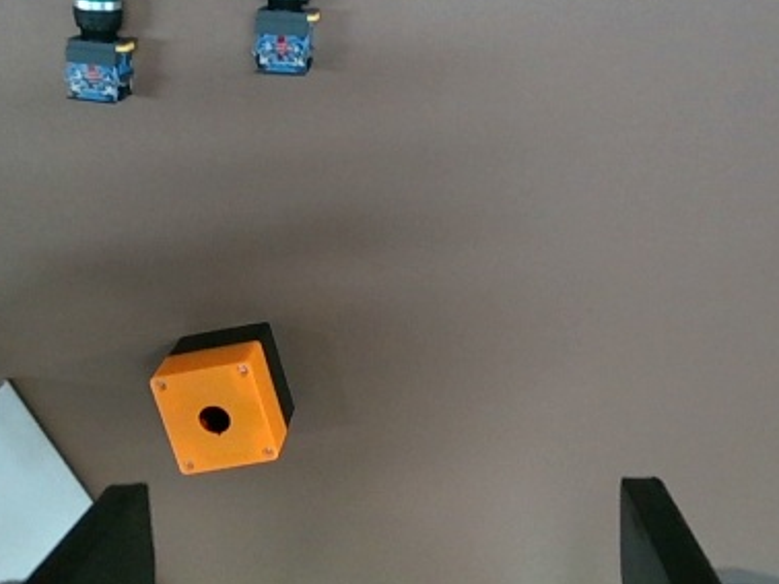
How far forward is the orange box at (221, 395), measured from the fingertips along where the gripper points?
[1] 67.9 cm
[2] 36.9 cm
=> 2
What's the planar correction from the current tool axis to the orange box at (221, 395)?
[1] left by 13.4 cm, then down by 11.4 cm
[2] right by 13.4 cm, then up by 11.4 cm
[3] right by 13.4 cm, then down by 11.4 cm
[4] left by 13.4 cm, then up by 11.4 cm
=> 1
